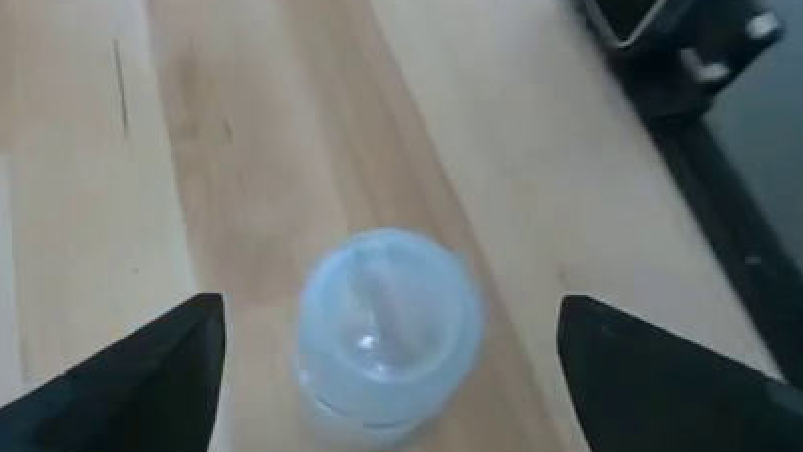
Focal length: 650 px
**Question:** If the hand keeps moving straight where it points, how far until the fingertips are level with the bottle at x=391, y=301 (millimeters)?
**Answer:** 8

